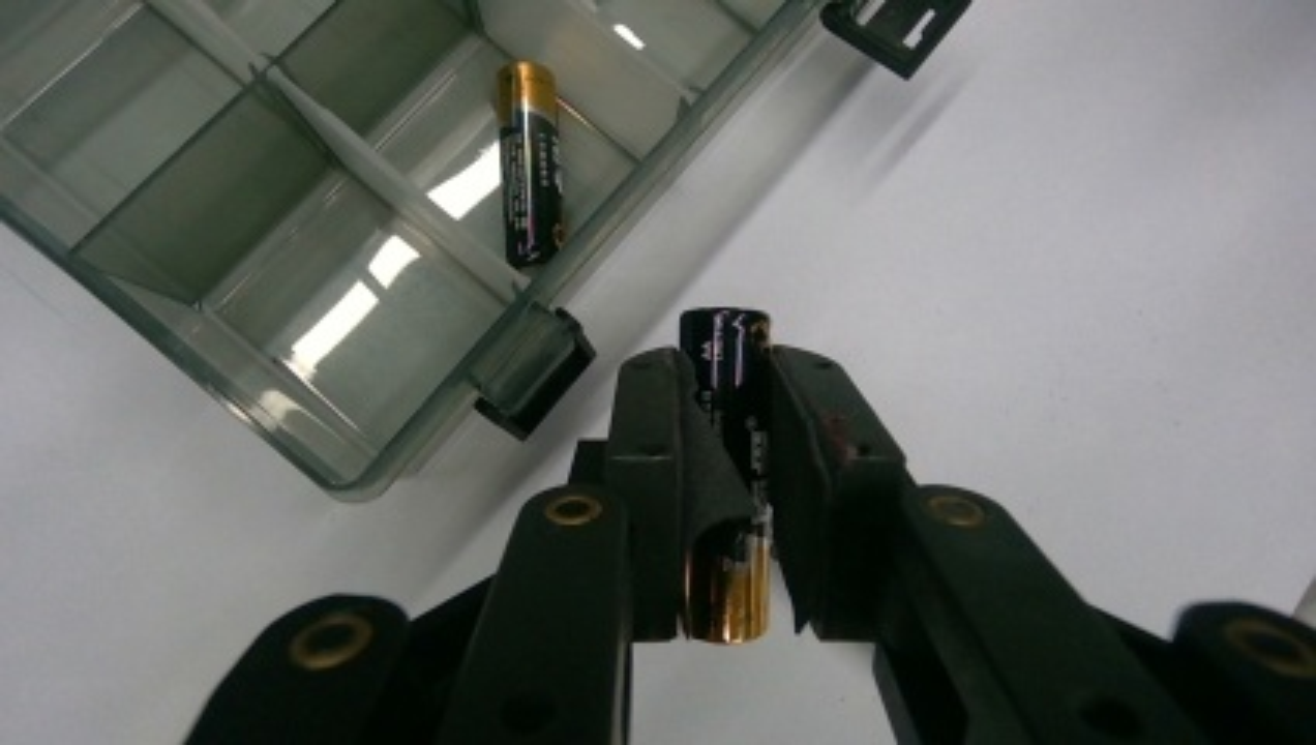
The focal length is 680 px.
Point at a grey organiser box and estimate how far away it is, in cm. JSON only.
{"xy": [249, 141], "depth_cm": 13.0}
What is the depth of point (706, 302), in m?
0.168
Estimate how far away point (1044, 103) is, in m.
0.185
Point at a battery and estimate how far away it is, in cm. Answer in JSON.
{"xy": [529, 85], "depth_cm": 15.5}
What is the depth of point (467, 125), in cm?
16.6
